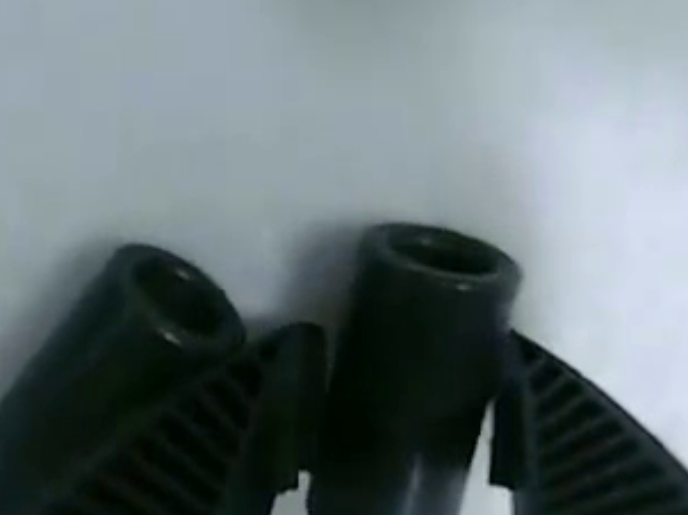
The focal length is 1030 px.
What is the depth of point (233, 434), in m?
0.106
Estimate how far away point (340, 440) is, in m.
0.114
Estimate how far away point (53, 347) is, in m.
0.117
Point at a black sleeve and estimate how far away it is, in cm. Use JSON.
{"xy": [420, 299], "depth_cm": 10.4}
